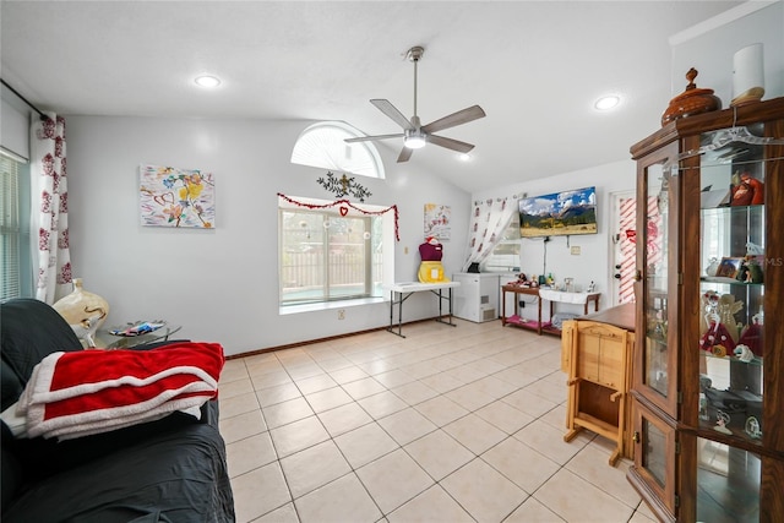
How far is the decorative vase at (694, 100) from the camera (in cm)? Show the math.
Edge pixels: (660, 120), (721, 101)
Real size ~ 29.1 cm
Apparent size = sqrt((721 - 660)**2 + (120 - 101)**2) = 64 px
Focal length ~ 290 px
Distance from the camera = focal length * real size / apparent size = 290 * 29.1 / 64 = 131.9 cm
